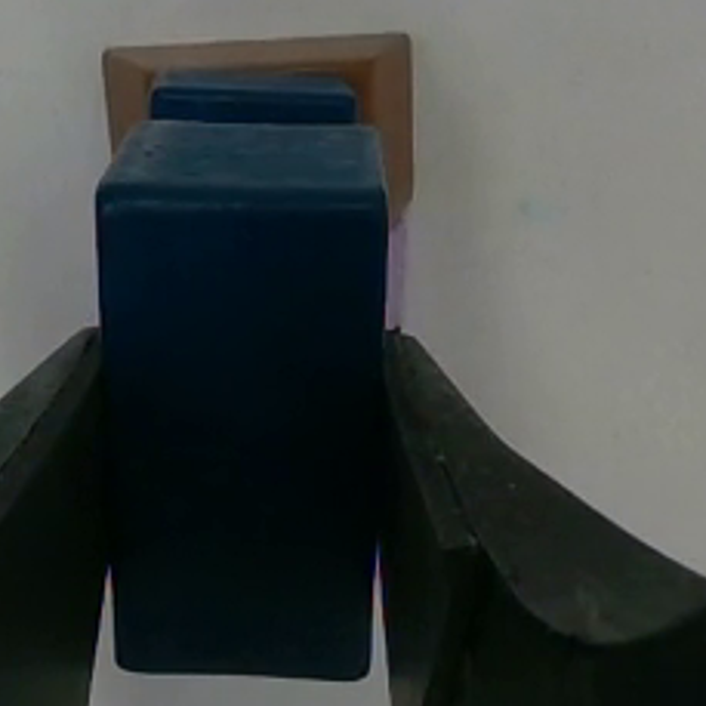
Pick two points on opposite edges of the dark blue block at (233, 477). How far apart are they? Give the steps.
True size ≈ 6.4 cm
Edges: (227, 674), (244, 126)
Apparent size = sqrt((244 - 227)^2 + (674 - 126)^2) = 548 px
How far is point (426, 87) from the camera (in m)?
0.210
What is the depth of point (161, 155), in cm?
13.3
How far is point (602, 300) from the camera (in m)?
0.224
